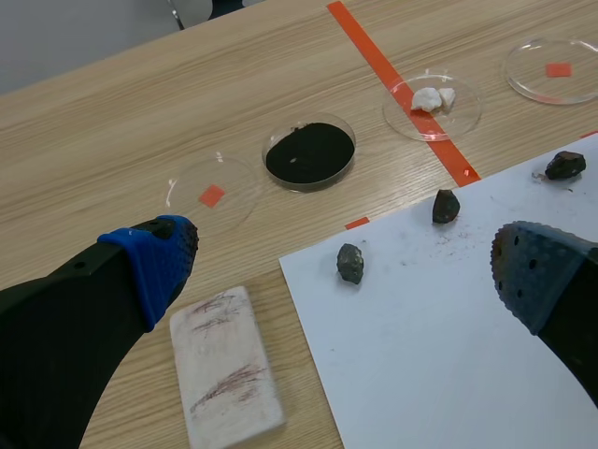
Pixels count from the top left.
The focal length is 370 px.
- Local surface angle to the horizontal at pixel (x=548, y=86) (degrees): 0
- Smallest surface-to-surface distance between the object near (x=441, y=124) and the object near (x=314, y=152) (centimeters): 3.5
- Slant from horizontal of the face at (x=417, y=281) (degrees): 0
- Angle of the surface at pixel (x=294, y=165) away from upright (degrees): 87
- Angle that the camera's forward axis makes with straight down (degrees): 32
